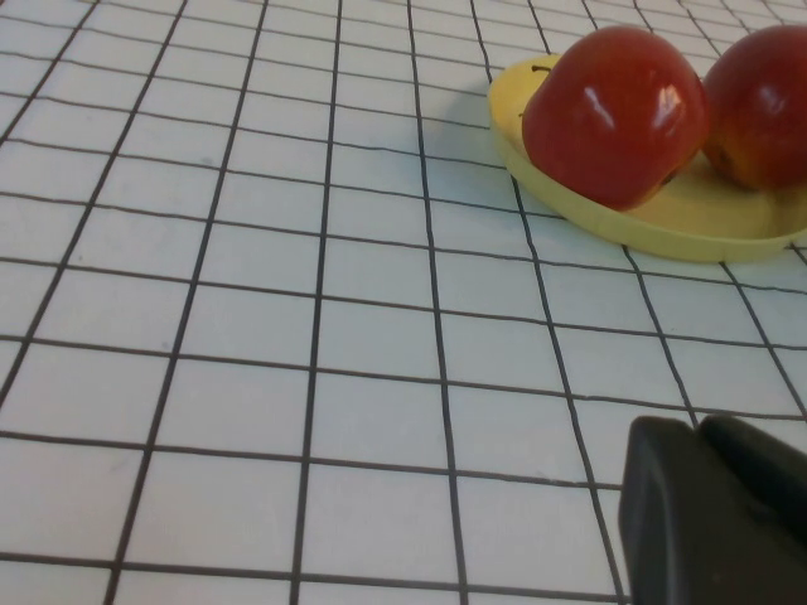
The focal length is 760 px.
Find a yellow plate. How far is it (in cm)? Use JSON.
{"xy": [704, 219], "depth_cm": 38.9}
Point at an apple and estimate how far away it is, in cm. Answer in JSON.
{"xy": [614, 119], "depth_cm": 33.0}
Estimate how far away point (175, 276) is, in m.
0.295
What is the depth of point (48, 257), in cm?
29.1
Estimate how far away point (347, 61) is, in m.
0.460
